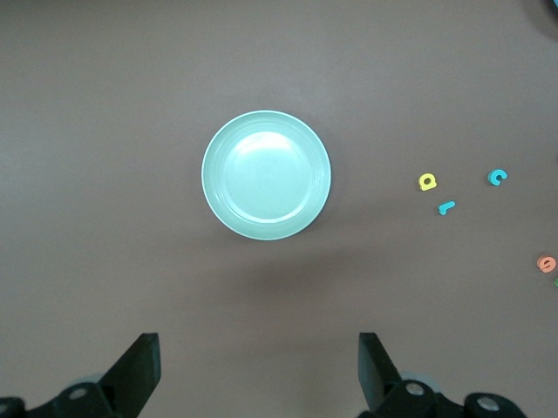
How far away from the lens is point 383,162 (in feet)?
1.748

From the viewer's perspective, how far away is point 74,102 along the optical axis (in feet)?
1.737

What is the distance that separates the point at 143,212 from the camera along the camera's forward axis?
0.557 m

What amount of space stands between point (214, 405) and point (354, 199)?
450 millimetres

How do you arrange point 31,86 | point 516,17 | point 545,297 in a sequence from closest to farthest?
point 516,17 < point 31,86 < point 545,297

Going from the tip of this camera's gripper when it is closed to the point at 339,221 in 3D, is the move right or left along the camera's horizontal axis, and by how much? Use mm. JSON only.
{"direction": "right", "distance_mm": 104}

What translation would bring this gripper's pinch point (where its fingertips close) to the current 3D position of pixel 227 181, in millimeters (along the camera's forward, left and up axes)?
(372, 76, 112)

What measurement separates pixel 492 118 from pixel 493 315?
1.075 ft

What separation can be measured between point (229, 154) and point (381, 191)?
0.248 metres

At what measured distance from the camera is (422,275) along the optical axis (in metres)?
0.562

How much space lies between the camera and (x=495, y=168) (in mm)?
529

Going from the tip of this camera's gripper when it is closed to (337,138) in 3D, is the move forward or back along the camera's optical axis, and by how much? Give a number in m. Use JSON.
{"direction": "forward", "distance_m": 0.364}

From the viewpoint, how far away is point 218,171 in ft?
1.737

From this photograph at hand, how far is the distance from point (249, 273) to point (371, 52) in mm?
397

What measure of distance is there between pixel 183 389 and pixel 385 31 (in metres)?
0.690

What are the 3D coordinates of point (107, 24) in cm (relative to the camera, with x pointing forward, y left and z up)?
(50.8, 26.4, 28.6)

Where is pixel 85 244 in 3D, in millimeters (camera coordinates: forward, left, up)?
(569, 334, -53)

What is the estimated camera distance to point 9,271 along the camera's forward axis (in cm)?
58.2

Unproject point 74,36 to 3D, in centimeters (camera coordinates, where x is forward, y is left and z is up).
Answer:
(51.2, 31.7, 27.1)

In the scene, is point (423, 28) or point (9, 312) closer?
point (423, 28)

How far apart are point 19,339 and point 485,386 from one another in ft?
2.743

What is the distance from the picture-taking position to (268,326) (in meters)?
0.585

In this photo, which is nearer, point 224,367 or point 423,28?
point 423,28

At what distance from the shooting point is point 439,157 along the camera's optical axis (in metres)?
0.529

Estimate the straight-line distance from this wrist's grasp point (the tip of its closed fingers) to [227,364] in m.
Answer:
0.491

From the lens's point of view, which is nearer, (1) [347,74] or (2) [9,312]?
(1) [347,74]

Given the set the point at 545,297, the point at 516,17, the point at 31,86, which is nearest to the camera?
the point at 516,17
